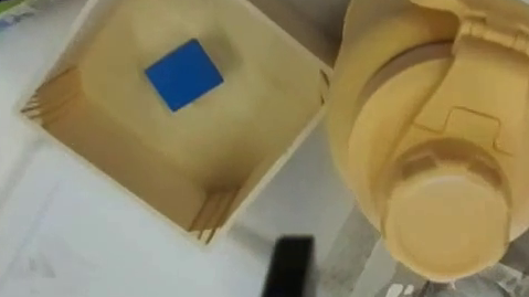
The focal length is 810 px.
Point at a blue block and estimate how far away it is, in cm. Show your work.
Location: (182, 75)
Edges: (158, 93), (210, 58)
Size in the image = sqrt((210 - 158)^2 + (93 - 58)^2) = 63 px
Actual size ≈ 3.6 cm
Depth = focal length * actual size / size in the image = 810 * 3.6 / 63 = 46.3 cm
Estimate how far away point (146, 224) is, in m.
0.51
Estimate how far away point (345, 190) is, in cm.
50.3
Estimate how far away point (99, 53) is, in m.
0.47
